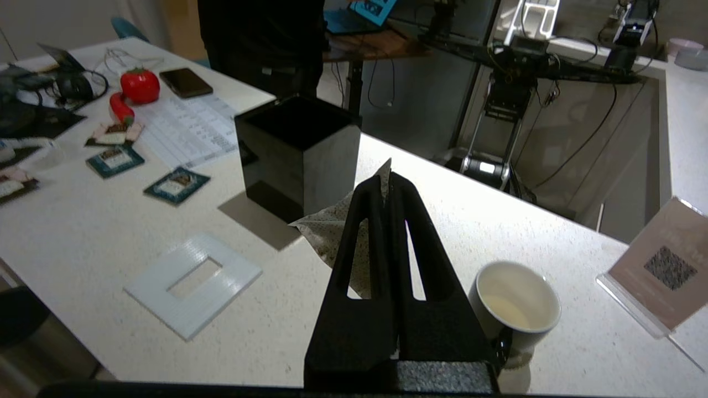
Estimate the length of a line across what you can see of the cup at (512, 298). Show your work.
Physical size ~ 9.3 cm
Edge pixels: (493, 263), (536, 343)
Apparent size = sqrt((536 - 493)**2 + (343 - 263)**2) = 91 px
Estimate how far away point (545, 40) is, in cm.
110.0
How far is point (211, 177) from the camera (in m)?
0.64
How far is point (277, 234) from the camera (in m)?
0.56
